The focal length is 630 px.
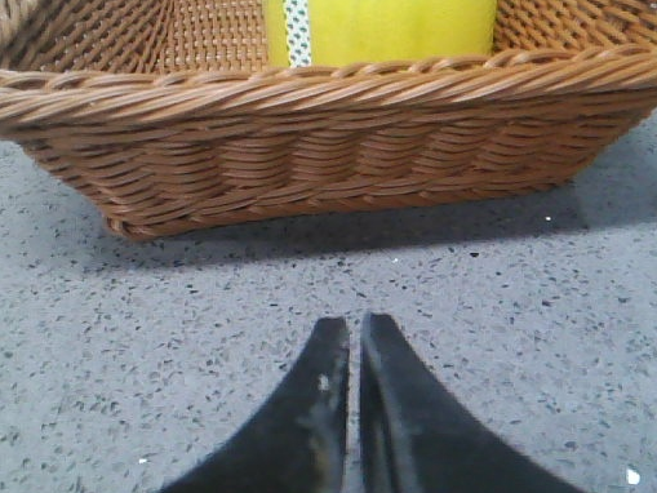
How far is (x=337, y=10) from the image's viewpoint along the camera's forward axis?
25.0cm

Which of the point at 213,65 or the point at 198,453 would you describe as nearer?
the point at 198,453

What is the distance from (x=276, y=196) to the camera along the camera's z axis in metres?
0.21

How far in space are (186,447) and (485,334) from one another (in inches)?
3.38

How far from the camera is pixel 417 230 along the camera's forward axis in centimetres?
22.2

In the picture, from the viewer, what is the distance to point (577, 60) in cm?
17.3

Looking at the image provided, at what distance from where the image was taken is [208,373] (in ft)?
0.58

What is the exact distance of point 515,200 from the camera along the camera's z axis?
234 millimetres

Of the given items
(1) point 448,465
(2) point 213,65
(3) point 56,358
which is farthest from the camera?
(2) point 213,65

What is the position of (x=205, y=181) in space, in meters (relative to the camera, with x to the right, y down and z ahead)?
(-0.038, -0.020, 0.197)

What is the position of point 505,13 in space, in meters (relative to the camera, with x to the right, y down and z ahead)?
(0.090, -0.119, 0.317)

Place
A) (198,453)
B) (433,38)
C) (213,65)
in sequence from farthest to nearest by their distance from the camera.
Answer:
(213,65) > (433,38) > (198,453)

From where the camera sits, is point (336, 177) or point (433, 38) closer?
point (336, 177)

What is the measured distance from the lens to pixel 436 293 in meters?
0.20

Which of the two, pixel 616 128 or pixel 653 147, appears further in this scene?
pixel 653 147

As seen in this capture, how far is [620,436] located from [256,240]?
0.13m

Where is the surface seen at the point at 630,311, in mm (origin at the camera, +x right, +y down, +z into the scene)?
(89, 19, 188)

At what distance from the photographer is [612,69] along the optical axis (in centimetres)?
17.0

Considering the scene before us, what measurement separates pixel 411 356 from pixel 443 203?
0.475 feet

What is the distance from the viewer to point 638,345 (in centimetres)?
17.7

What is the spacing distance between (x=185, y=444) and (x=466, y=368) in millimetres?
75

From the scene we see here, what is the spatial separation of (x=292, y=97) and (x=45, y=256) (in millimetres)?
110

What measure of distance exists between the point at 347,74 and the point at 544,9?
16.1 cm
